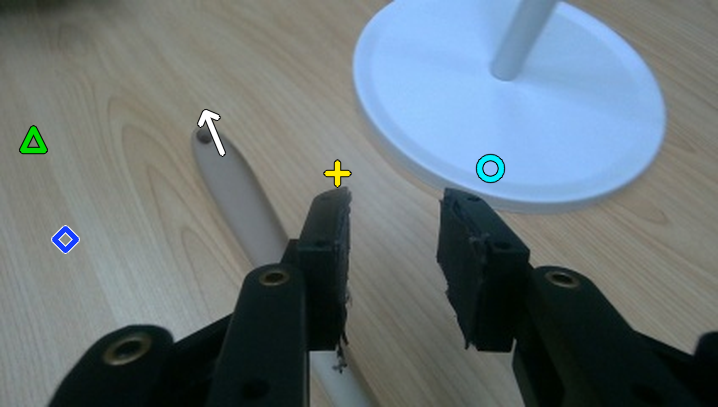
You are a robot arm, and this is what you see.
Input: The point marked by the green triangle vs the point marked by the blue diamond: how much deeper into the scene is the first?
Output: ~3.1 cm
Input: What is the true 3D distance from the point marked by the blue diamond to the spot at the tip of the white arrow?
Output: ~10.7 cm
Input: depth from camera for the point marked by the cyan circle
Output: ~21.5 cm
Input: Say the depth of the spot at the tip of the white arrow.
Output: ~23.9 cm
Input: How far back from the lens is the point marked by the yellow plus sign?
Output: ~21.9 cm
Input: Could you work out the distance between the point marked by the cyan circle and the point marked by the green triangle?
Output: ~27.7 cm
